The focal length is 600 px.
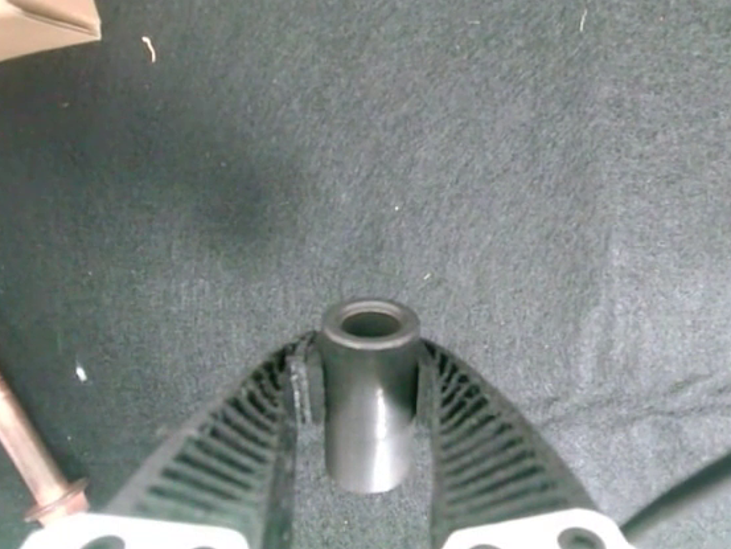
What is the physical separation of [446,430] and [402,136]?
0.356 ft

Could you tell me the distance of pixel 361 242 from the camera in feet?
0.63

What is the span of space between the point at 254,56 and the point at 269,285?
0.235 ft

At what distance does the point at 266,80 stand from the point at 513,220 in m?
0.09

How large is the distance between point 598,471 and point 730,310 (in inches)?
2.61

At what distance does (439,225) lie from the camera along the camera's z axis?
18.8cm

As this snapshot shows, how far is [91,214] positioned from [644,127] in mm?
175

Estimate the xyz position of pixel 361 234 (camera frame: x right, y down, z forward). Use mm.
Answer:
(-1, -13, 191)

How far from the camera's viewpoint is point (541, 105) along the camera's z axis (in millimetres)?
178

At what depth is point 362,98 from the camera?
0.18m

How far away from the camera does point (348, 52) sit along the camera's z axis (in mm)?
180

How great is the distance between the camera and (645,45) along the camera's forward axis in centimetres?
17.2

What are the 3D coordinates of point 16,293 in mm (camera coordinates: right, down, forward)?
(-118, 6, 207)

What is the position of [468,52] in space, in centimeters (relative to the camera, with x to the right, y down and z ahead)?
(3.1, -6.6, 17.7)

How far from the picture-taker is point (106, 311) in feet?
0.67

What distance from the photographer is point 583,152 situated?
180mm

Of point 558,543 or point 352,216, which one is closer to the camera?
point 558,543

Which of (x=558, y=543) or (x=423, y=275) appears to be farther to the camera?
(x=423, y=275)

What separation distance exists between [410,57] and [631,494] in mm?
158

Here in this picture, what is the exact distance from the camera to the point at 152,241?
19.8 centimetres
